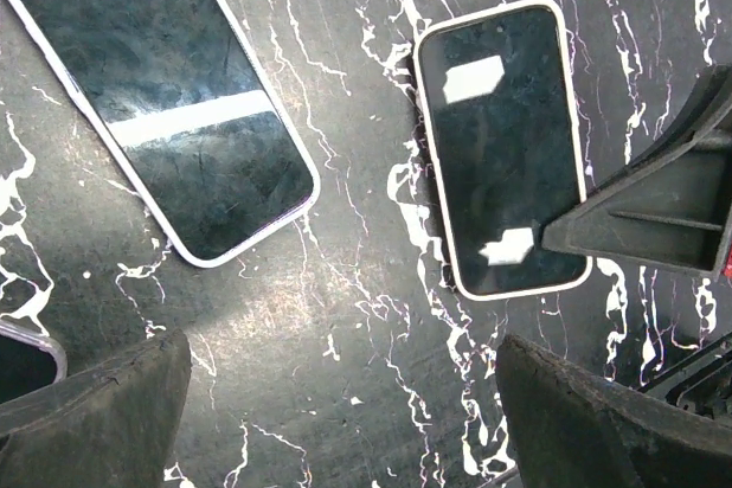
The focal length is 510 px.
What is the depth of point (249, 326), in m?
0.255
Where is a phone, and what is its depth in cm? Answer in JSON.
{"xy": [151, 57], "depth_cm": 21.2}
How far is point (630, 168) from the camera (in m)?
0.266
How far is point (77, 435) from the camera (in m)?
0.088
